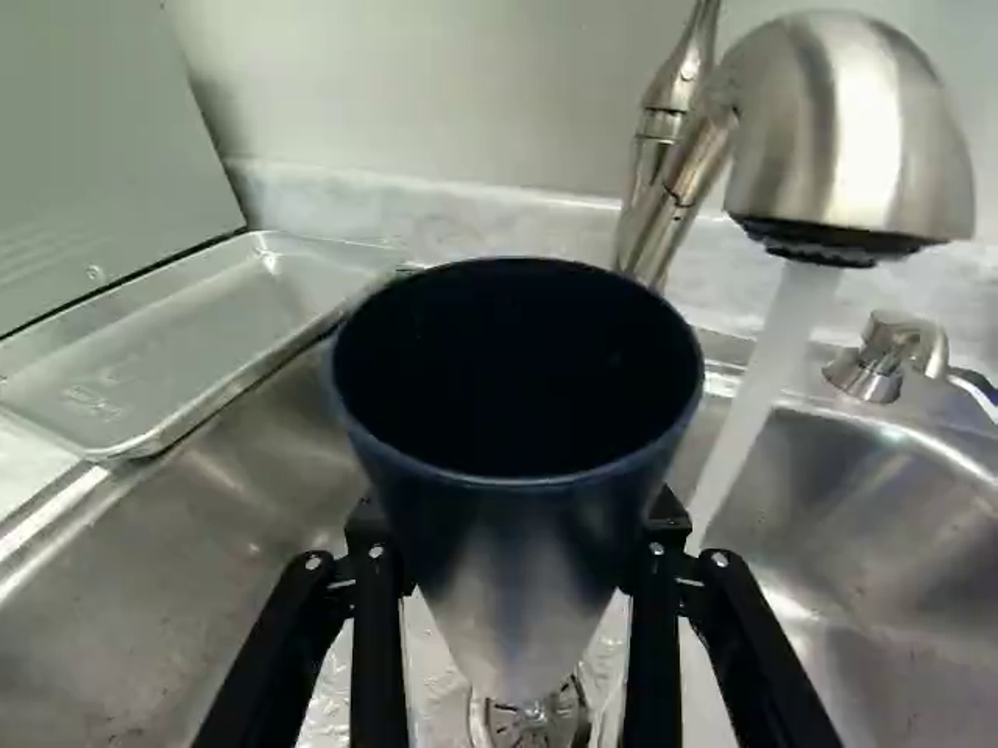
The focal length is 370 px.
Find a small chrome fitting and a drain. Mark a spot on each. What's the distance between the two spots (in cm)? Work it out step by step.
Small chrome fitting: pixel (880, 357), depth ≈ 25.9 cm
Drain: pixel (534, 723), depth ≈ 29.1 cm
Offset across the image ≈ 38.3 cm
Depth offset = 29.1 − 25.9 = 3.2 cm
Straight-line distance = √(offset across the image² + depth offset²) = √(38.3² + 3.2²) = 38.4 cm
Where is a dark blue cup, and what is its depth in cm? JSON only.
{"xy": [512, 521], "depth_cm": 6.3}
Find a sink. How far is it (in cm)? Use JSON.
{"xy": [919, 530], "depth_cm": 24.1}
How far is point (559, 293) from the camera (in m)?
0.114
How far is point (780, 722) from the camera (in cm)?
7.6
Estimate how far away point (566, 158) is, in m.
0.348
